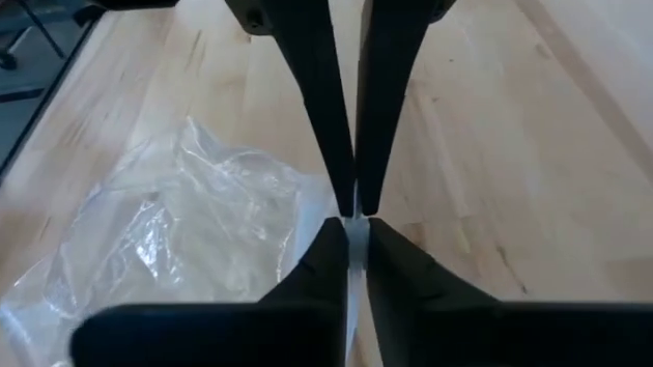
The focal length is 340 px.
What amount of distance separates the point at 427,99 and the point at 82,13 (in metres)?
0.41

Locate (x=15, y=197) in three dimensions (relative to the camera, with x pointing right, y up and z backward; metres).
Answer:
(-0.221, -0.010, -0.235)

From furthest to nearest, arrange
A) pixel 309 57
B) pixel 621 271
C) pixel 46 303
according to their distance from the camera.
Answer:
pixel 46 303 > pixel 621 271 > pixel 309 57

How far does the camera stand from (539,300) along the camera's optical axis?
5.64 inches

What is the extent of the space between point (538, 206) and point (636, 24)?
6.61 inches

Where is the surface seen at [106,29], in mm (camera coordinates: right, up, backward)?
(-238, 166, -357)

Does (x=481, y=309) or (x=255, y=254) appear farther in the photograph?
(x=255, y=254)

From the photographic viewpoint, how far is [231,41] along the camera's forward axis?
29.9cm

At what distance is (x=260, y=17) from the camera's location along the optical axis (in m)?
0.11

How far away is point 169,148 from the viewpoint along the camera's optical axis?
0.773ft

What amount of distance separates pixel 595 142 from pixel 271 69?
219mm

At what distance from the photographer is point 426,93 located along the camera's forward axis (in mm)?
225

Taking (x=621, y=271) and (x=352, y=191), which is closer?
(x=352, y=191)

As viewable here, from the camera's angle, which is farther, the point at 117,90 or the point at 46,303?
the point at 117,90

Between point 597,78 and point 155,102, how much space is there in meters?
0.31

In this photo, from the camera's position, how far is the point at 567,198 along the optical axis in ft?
0.55

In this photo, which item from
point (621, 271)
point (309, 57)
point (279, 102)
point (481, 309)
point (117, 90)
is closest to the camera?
point (481, 309)

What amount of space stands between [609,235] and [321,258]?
0.15m

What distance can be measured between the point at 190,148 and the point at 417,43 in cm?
19.0

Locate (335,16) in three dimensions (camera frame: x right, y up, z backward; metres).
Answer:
(0.008, 0.147, -0.294)

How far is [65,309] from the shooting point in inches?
6.95

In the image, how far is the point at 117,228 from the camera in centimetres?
20.4

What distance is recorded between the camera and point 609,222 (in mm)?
158
